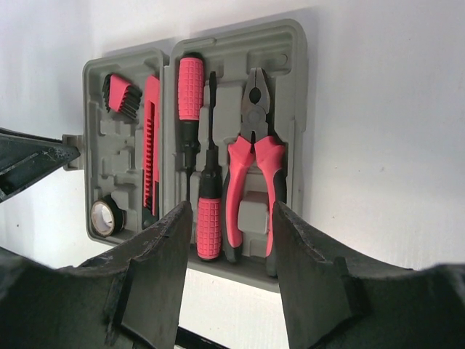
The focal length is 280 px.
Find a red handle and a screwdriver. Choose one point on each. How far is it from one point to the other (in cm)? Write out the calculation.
Red handle: at (189, 83), depth ≈ 24.3 cm
Screwdriver: at (208, 225), depth ≈ 24.3 cm
Gap in the image plane ≈ 12.2 cm
Depth gap = 24.3 − 24.3 = 0.0 cm
Distance = √(gap in the image plane² + depth gap²) = √(12.2² + 0.0²) = 12.2 cm
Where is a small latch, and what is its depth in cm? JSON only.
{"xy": [71, 139], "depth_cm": 31.8}
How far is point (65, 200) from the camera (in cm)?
39.2
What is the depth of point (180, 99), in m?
0.250
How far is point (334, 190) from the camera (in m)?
0.214
